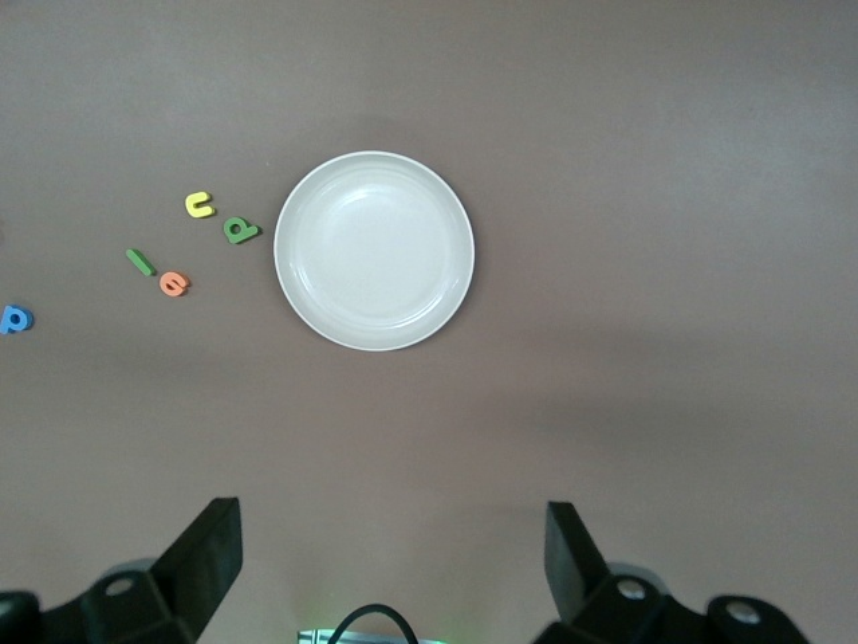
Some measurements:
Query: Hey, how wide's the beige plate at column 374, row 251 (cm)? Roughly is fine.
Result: About 20 cm.
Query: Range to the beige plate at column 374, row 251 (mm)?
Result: About 534 mm.
